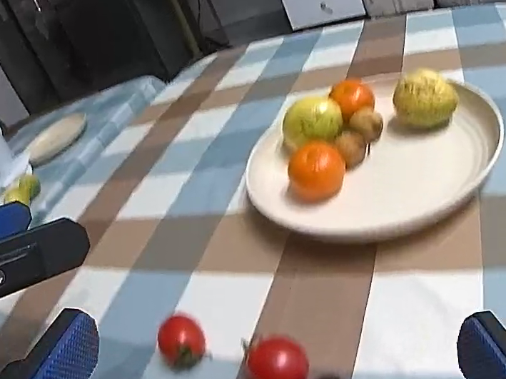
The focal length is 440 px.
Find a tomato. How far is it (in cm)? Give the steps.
Position in the image: (276, 364)
Edge pixels: (246, 366), (309, 366)
Size in the image = 309 - 246 = 63 px
True size ~ 3.6 cm
Distance = focal length * true size / size in the image = 440 * 3.6 / 63 = 25.1 cm
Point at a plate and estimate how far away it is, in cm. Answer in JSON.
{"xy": [429, 177], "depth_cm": 34.6}
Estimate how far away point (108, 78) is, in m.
2.742
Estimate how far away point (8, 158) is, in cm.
122.2
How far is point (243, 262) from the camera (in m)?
0.350
